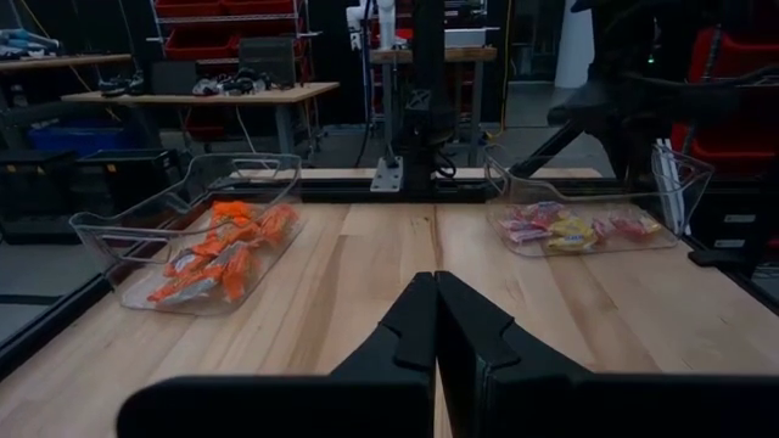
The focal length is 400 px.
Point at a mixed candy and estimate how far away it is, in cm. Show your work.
Location: (539, 220)
Opposite edges: (498, 222), (652, 233)
Span in pixels = sqrt((652 - 498)^2 + (233 - 222)^2) = 154 px
Real span: about 20.8 cm
Depth = focal length * real span / span in pixels = 400 * 20.8 / 154 = 54.0 cm
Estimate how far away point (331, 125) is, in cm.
369.5
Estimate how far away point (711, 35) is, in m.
1.17
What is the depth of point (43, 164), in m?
2.14
